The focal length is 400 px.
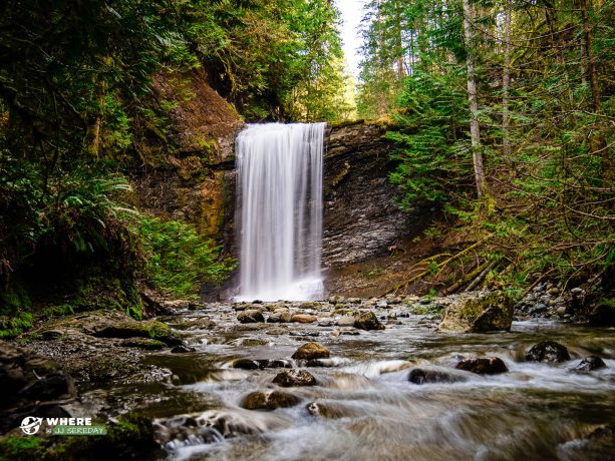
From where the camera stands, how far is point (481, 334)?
6.05 meters

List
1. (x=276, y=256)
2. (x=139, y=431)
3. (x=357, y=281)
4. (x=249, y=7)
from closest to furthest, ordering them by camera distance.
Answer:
(x=139, y=431) → (x=249, y=7) → (x=357, y=281) → (x=276, y=256)

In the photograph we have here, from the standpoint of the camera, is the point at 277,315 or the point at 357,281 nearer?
the point at 277,315

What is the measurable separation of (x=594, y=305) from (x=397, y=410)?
5.06 metres

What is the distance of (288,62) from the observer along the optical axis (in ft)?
73.7

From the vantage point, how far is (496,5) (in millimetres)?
8696

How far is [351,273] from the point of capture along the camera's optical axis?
15.1 m

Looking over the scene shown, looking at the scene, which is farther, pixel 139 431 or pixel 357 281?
pixel 357 281

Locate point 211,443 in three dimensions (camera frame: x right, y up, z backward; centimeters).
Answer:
(-60, -135, -254)

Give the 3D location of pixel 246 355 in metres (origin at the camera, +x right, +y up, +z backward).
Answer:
(-0.74, -1.54, -4.97)

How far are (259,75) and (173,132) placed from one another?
610cm

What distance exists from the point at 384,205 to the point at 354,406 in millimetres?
13424

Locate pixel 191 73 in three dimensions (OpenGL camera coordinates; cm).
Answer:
(-560, 762, -2018)

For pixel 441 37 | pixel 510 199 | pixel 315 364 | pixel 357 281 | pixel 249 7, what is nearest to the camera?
pixel 249 7

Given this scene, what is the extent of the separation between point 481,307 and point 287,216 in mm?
11901

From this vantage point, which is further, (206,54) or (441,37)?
(206,54)

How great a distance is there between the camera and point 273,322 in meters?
8.58

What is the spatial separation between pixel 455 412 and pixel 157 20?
4.22 meters

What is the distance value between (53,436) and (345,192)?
15.4m

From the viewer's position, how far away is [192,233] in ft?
39.2

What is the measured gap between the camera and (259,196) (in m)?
18.0

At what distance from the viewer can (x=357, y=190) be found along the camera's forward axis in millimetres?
16841

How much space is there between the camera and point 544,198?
3.63 meters
